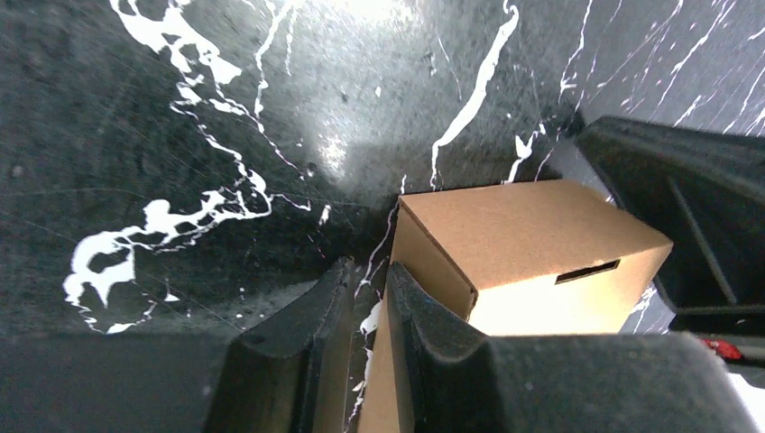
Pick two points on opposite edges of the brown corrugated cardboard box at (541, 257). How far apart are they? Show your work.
Physical span ≈ 10.0 cm
Opposite edges: (397, 261), (667, 254)
Span in the image = sqrt((667 - 397)^2 + (261 - 254)^2) = 270 px
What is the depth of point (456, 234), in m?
0.129
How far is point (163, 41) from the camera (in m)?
0.089
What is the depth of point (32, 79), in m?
0.083
